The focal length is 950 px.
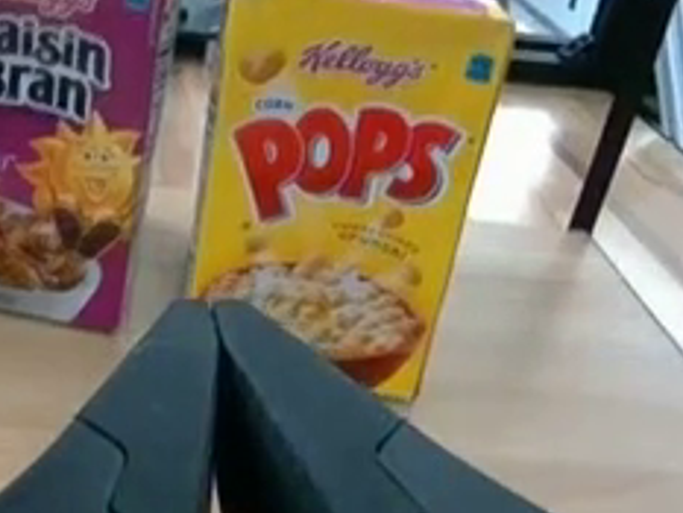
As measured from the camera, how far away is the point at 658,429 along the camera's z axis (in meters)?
0.323

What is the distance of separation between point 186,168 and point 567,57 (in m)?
0.365

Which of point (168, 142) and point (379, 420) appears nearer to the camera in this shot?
point (379, 420)

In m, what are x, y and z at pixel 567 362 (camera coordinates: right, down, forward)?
(0.073, 0.035, 0.347)

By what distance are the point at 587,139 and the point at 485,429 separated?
1.358 feet

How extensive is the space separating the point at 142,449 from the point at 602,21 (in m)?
0.736

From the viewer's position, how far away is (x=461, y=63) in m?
0.270

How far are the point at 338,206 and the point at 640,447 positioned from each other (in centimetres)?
11.5

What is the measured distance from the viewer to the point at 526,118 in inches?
27.40

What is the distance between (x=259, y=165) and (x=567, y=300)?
151 mm

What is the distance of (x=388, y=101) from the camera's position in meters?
0.277

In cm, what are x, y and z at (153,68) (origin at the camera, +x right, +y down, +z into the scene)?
(-5.3, -5.3, 26.5)

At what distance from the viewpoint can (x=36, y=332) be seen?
0.297 m

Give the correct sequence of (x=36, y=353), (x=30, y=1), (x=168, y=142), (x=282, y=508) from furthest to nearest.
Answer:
(x=168, y=142) → (x=36, y=353) → (x=30, y=1) → (x=282, y=508)

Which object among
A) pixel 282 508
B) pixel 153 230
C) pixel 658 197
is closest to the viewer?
pixel 282 508

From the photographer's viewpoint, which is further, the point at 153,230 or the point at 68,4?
the point at 153,230

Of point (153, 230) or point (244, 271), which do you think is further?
point (153, 230)

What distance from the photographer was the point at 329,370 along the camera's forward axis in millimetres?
89

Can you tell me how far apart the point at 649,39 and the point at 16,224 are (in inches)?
10.50

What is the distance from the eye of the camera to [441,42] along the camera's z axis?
0.879 feet

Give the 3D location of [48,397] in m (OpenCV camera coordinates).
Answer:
(-0.086, 0.042, 0.272)

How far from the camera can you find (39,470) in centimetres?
6.5

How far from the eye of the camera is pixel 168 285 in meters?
0.337
